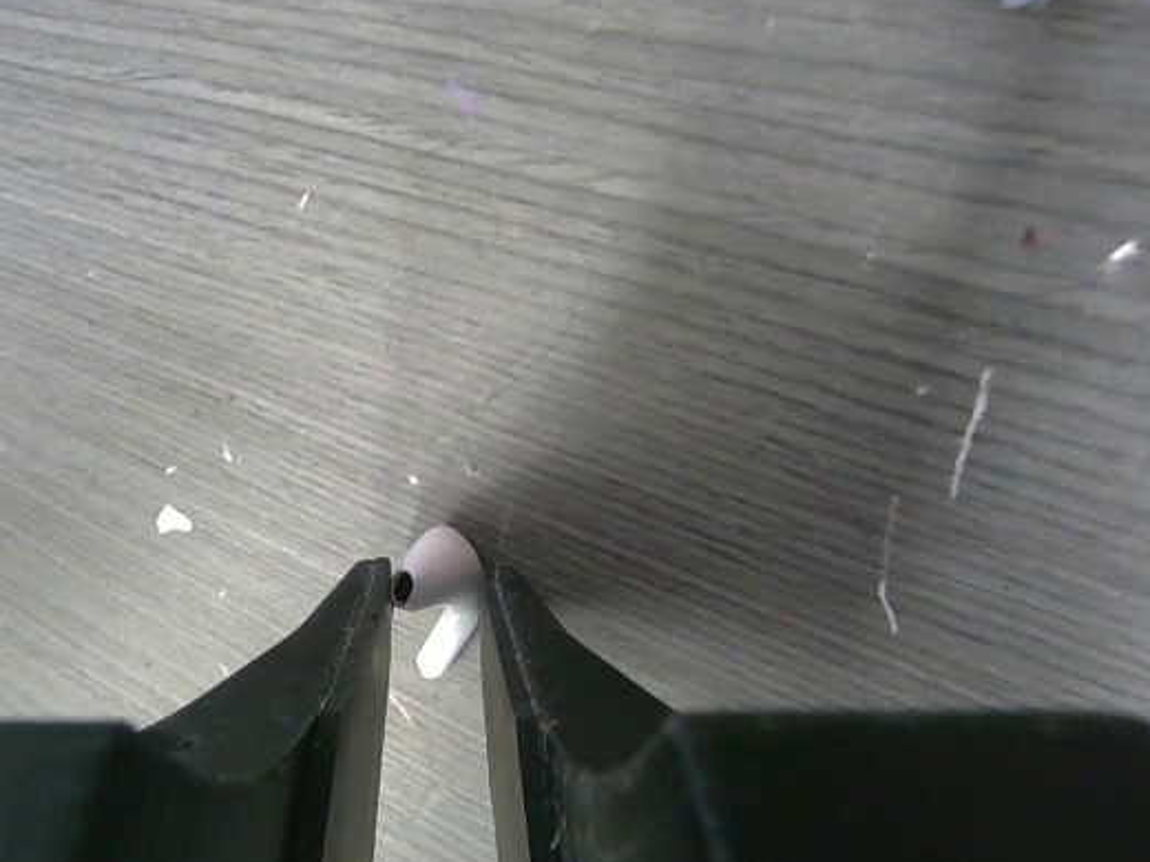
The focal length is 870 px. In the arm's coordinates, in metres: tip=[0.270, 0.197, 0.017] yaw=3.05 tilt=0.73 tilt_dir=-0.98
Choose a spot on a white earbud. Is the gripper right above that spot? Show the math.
White earbud: at (438, 573)
Where the gripper would land: (435, 582)
Offset right in the picture ~ 0.001 m
Offset up in the picture ~ 0.002 m
Picture right, in the arm's axes = (cos(yaw), sin(yaw)) = (cos(3.05), sin(3.05)) = (-0.996, 0.091)
Picture up, in the arm's axes = (-sin(yaw), cos(yaw)) = (-0.091, -0.996)
Move = offset right * picture right + offset up * picture up = 0.001 * (-0.996, 0.091) + 0.002 * (-0.091, -0.996) = (-0.001, -0.002) m
Goal = tip + move = (0.270, 0.197) + (-0.001, -0.002) = (0.269, 0.195) m
Distance to move = sqrt((-0.001)**2 + (-0.002)**2) = 0.002 m
Lined up (within 0.02 m)? 0.002 < 0.02, so yes
